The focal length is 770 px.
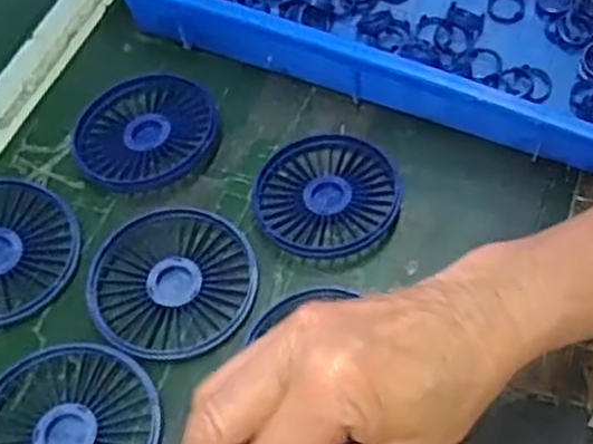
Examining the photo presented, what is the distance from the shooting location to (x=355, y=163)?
0.49 m

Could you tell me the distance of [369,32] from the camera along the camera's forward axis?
528 millimetres

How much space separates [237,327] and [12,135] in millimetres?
204

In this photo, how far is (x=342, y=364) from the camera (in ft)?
0.88

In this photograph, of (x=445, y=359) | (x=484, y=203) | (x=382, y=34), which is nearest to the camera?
(x=445, y=359)

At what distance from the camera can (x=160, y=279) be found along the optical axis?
457 millimetres

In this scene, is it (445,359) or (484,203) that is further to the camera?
(484,203)

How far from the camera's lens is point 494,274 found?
310 mm

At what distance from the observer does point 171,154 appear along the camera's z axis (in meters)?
0.50

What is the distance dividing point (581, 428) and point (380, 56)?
0.24m

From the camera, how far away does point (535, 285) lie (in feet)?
1.00

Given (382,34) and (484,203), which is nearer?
(484,203)

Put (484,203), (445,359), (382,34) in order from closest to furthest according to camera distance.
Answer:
(445,359), (484,203), (382,34)

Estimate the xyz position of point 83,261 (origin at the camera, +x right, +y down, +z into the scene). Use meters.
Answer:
(-0.118, 0.021, 0.476)

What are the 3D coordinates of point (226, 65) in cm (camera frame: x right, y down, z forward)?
(-4.6, -10.8, 54.2)

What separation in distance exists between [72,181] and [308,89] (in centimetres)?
15.7

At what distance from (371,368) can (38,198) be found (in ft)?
0.94

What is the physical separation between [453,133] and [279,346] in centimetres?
26.0

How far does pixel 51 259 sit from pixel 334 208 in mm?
161

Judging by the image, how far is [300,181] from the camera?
0.48 m

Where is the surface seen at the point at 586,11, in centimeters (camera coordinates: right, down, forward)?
(20.1, -14.7, 50.4)

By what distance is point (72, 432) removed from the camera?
424 millimetres
